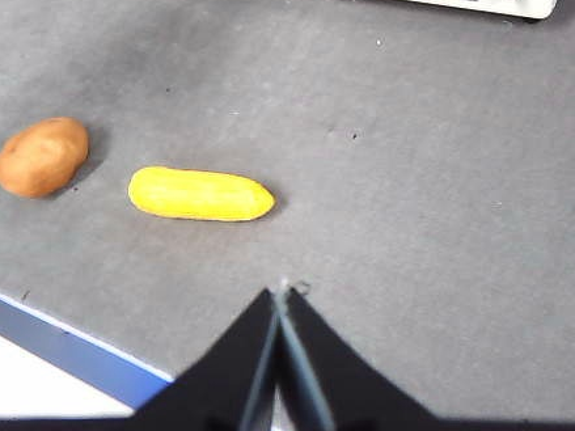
How far are the surface at <366, 267> and the surface at <149, 225> from each other in inches?
Somewhere around 8.0 in.
Quick one: the surface at <538, 274> or the surface at <149, 225>, which is farther out from the camera?
The surface at <149, 225> is the more distant one.
the depth at the surface at <366, 267> in inches?
18.6 in from the camera.
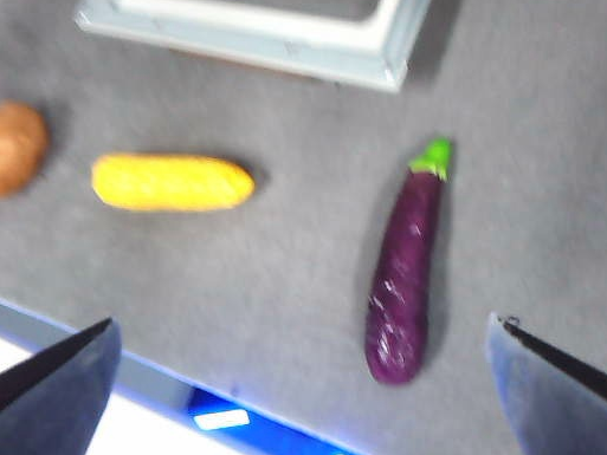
How far are the surface at <185, 355> and the surface at <18, 95> from each other in inches?
Somewhere around 12.1 in.
Quick one: the surface at <28, 189> or the surface at <263, 385>, which is farther out from the camera?
The surface at <28, 189> is the more distant one.
the depth at the surface at <273, 385> in inches?
15.4 in from the camera.
